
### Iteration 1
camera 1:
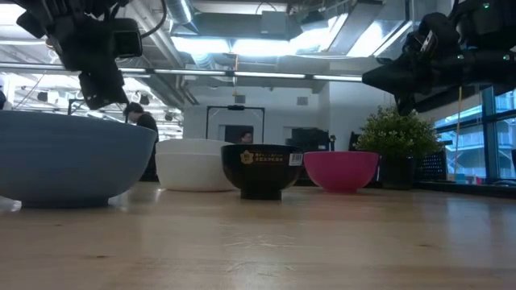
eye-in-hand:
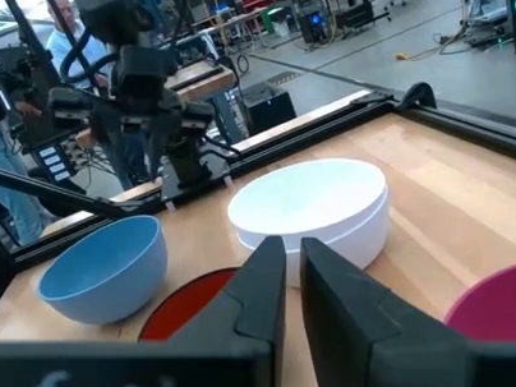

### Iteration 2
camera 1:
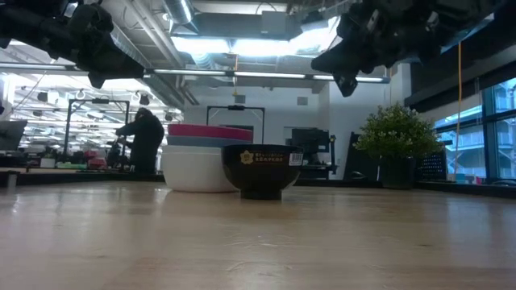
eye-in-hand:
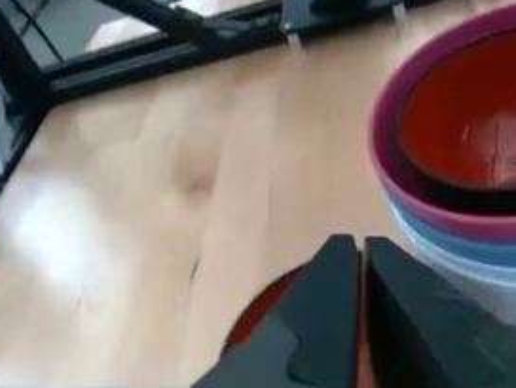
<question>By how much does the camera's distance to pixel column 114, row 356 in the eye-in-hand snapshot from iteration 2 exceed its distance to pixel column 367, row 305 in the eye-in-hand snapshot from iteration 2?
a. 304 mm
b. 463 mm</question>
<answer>a</answer>
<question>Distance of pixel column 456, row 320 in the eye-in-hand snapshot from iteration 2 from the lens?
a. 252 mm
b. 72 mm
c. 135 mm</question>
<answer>b</answer>
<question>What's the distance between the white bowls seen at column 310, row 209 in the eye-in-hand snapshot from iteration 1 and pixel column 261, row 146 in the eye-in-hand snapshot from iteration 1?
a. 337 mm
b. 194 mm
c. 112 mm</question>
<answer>a</answer>
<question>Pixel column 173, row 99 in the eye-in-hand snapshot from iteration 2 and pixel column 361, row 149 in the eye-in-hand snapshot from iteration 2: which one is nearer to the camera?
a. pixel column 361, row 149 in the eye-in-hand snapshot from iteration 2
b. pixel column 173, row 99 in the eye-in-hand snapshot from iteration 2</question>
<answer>a</answer>
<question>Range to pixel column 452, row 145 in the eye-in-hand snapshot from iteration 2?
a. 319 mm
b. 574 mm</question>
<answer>a</answer>
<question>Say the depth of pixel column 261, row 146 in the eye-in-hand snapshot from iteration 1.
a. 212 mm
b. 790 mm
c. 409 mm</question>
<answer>b</answer>
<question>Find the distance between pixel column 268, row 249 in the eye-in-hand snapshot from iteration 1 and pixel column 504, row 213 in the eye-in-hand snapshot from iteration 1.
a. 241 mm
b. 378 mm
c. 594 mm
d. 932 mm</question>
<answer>b</answer>
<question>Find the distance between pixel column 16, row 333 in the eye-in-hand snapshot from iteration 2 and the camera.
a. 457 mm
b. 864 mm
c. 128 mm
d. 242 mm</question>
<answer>a</answer>
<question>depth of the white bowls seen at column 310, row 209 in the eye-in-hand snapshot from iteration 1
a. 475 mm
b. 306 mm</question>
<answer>a</answer>
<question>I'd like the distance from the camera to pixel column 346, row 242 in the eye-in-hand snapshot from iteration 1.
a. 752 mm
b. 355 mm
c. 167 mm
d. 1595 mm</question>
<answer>b</answer>
